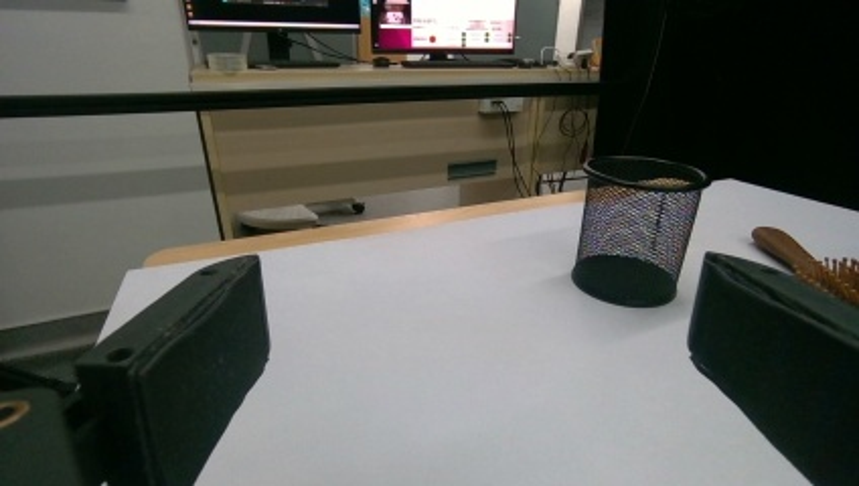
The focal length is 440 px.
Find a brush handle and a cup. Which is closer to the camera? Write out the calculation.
Brush handle: pixel (774, 239), depth ≈ 41.8 cm
Cup: pixel (643, 197), depth ≈ 30.1 cm
Depths: 30.1 < 41.8
Closer to the camera: cup
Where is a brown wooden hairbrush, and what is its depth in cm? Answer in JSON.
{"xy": [831, 274], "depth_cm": 34.1}
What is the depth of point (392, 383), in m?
0.26
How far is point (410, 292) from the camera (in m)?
0.35
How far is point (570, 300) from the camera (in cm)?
34.4
